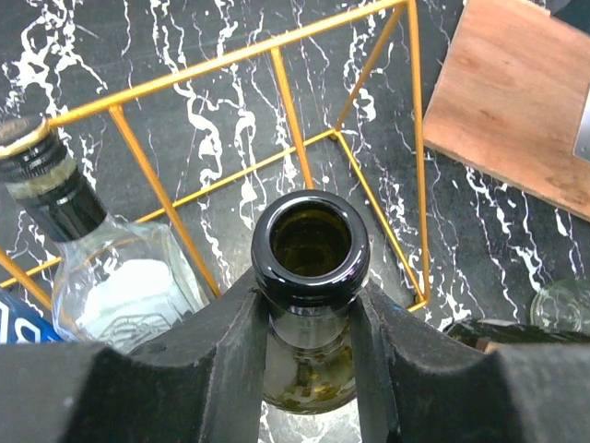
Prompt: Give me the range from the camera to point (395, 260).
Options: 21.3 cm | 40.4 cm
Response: 40.4 cm

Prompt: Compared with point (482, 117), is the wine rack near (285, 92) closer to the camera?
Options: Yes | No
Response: Yes

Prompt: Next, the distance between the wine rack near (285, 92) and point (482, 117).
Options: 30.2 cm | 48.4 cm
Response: 30.2 cm

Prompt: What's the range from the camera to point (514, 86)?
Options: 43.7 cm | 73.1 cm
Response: 43.7 cm

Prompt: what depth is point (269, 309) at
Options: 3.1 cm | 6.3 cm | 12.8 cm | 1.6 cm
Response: 12.8 cm

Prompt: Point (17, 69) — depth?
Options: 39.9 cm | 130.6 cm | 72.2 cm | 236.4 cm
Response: 39.9 cm

